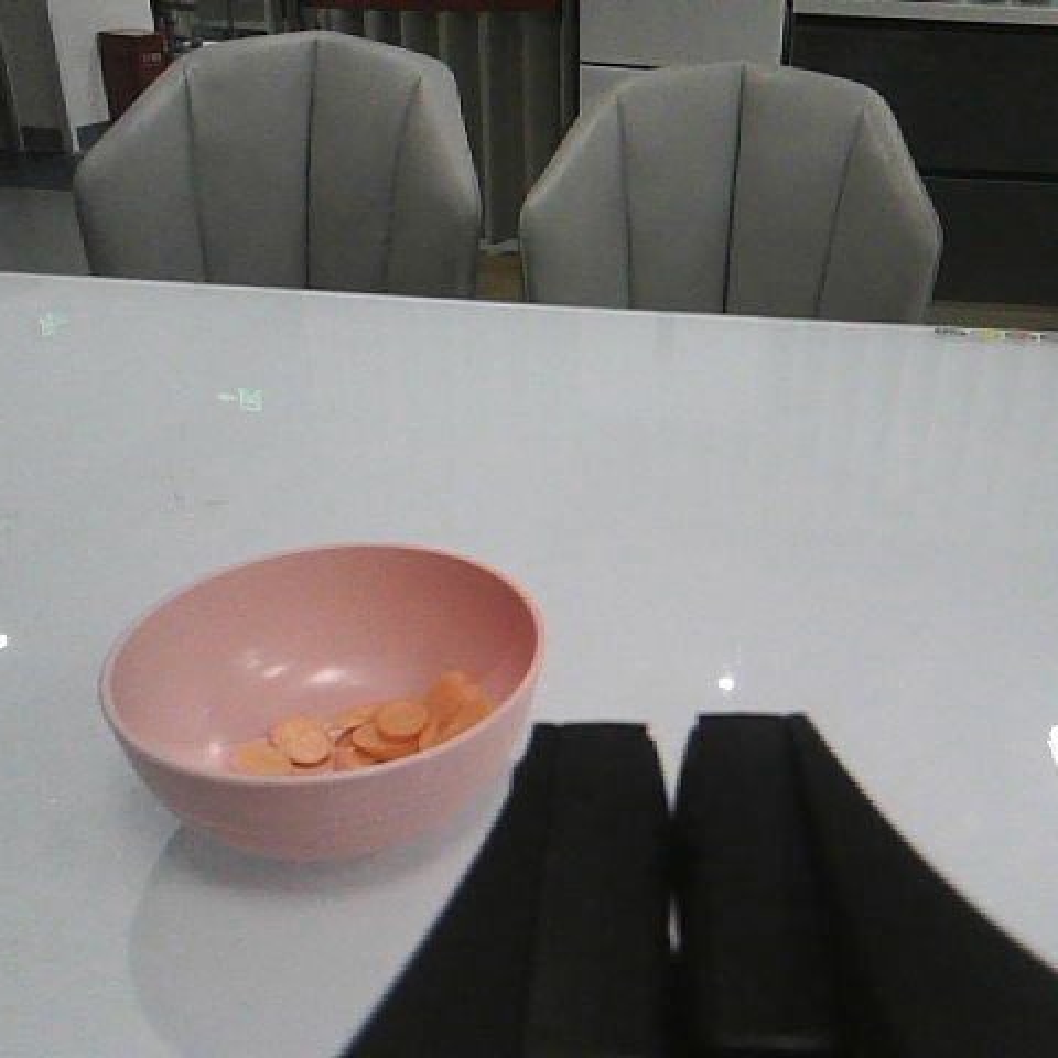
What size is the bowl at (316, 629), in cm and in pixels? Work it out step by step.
Actual size ≈ 12.6 cm
Edge pixels: (121, 744), (540, 660)
Apparent size = √((540 - 121)² + (744 - 660)²) = 427 px
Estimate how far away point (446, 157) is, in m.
1.287
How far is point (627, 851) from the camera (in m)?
0.092
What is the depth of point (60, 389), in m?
0.700
